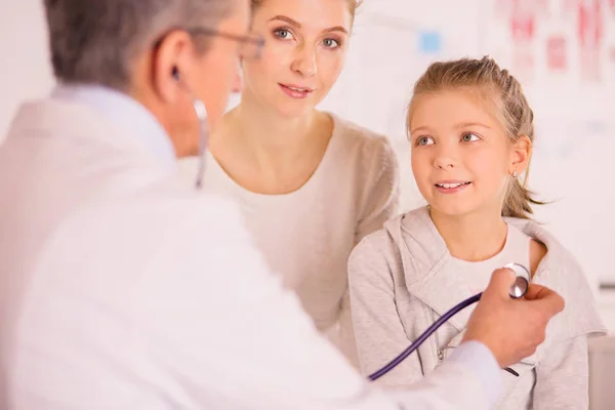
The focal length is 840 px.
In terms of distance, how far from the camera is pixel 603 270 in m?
2.32

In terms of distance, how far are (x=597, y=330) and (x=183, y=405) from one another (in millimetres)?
903

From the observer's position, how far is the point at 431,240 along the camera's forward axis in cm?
146

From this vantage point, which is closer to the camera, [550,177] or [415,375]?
[415,375]

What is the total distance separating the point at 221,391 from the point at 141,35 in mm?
369

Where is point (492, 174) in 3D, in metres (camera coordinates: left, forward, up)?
(-0.32, 1.44, 0.05)

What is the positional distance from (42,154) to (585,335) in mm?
1027

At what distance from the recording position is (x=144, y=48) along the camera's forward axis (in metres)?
0.87

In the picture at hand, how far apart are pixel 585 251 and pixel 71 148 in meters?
1.80

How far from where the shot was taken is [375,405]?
2.81 ft

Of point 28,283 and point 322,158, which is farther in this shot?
point 322,158

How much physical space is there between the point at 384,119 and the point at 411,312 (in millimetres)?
911

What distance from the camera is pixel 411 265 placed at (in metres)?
1.45

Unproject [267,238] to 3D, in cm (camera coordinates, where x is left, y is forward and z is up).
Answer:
(8, 159, -6)

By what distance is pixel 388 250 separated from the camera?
58.3 inches

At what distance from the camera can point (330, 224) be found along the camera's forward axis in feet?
5.35

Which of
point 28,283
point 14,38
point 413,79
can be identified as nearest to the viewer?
point 28,283

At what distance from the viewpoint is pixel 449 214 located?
1.47 meters

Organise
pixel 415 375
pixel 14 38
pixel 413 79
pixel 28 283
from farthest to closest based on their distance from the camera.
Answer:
pixel 413 79 → pixel 14 38 → pixel 415 375 → pixel 28 283

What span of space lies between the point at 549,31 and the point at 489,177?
3.63 feet

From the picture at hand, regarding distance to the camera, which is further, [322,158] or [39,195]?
[322,158]

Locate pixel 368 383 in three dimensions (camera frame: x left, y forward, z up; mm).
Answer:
(-65, 895, -191)

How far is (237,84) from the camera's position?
1584mm
